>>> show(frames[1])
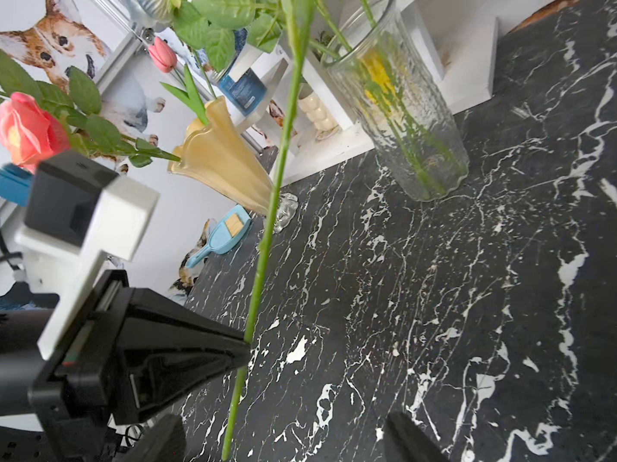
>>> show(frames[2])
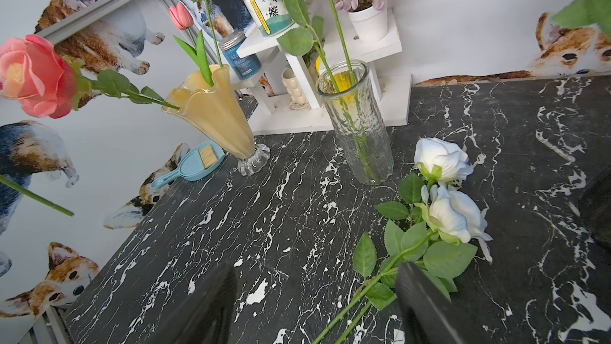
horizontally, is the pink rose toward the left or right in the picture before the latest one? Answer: left
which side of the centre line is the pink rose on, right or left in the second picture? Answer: left
